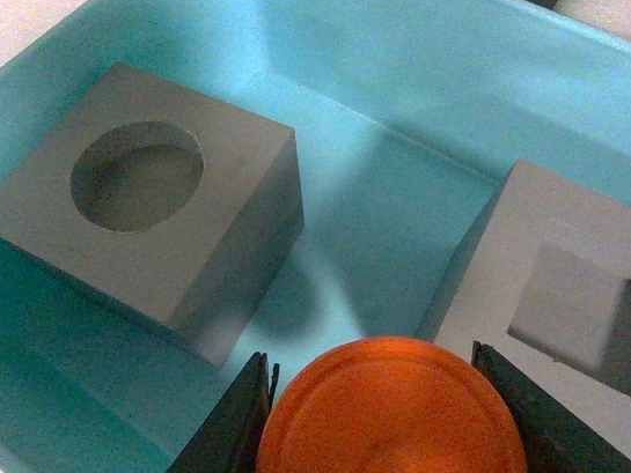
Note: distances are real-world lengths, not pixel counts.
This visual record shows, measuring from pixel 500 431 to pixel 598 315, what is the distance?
0.102m

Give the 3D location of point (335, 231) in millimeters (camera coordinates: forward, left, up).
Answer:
(253, -11, 2)

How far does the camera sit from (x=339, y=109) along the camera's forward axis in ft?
0.960

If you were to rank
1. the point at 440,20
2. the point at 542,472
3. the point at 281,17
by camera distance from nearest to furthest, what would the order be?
the point at 542,472 → the point at 440,20 → the point at 281,17

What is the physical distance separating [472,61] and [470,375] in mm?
180

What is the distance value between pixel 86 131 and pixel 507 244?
166 mm

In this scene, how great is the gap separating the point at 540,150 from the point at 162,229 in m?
0.185

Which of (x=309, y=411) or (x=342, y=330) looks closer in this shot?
(x=309, y=411)

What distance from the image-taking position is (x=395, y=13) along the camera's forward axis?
8.76 inches

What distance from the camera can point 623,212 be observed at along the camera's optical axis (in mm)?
166

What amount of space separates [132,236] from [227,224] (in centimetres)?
3.4

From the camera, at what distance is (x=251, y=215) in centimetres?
17.5

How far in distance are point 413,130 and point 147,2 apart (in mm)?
154

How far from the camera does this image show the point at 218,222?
161 millimetres

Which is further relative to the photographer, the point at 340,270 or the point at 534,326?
the point at 340,270

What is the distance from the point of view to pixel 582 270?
0.161m

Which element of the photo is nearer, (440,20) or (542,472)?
(542,472)

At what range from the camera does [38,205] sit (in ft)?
0.552

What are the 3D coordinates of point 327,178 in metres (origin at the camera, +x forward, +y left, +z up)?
(0.271, -0.007, 0.033)

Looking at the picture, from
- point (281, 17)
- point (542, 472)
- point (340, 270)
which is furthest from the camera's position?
point (281, 17)

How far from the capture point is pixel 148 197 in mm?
184

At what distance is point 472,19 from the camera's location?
0.202m

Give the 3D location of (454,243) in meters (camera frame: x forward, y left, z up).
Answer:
(0.248, -0.075, -0.004)
